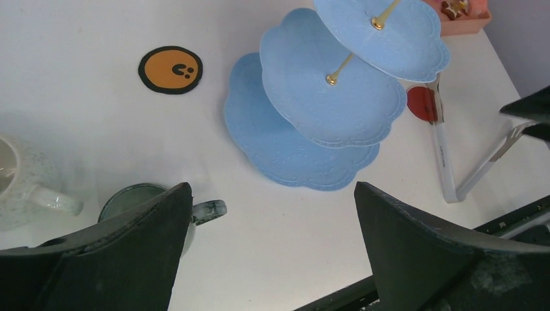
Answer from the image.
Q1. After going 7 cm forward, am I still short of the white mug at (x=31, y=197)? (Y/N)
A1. N

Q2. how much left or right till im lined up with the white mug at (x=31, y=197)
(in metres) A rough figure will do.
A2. Looks like 0.22 m to the left.

